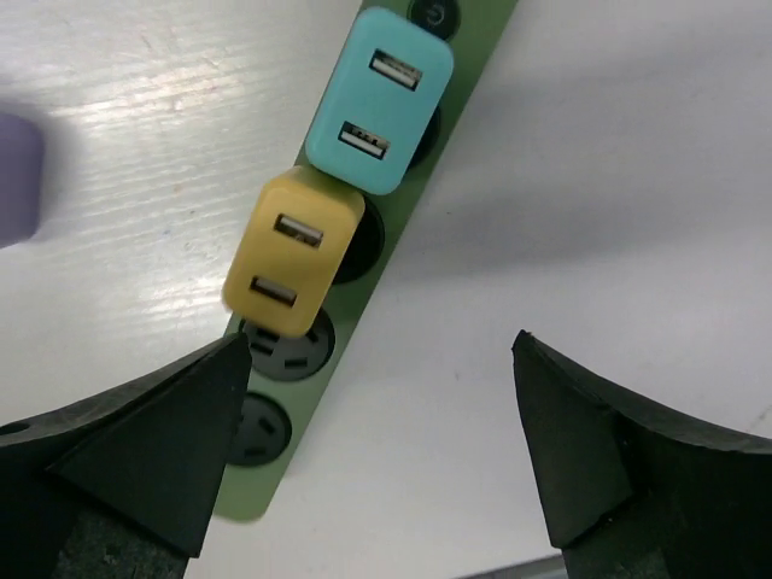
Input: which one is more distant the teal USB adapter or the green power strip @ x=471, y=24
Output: green power strip
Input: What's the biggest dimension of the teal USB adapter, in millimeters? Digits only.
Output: 40
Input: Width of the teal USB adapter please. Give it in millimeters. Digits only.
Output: 26
